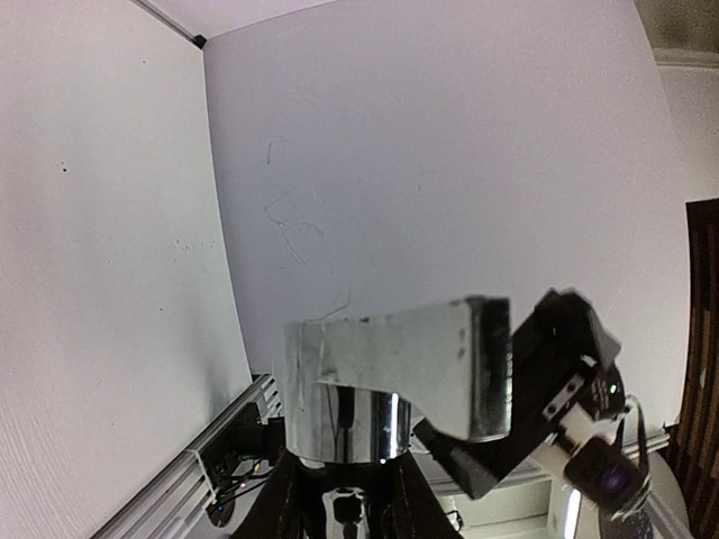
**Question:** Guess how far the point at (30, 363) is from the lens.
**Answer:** Its depth is about 27 cm.

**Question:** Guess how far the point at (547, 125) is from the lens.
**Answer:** Its depth is about 63 cm.

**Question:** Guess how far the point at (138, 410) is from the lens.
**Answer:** Its depth is about 41 cm.

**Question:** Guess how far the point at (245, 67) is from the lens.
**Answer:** Its depth is about 72 cm.

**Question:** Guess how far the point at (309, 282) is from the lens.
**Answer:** Its depth is about 74 cm.

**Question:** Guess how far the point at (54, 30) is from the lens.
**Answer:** Its depth is about 31 cm.

